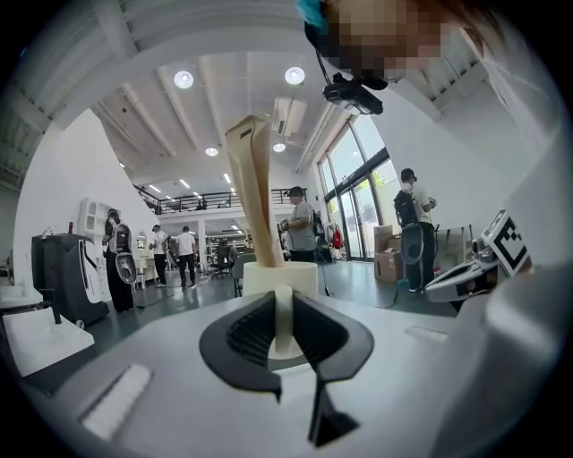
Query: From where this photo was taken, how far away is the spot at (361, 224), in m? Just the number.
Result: 3.826
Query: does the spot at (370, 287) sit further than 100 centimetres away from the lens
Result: Yes
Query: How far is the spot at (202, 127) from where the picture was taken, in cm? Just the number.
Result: 480.7
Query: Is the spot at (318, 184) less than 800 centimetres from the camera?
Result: Yes
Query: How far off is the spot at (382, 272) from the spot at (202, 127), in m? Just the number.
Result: 8.064
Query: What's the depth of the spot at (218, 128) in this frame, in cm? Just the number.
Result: 484.2
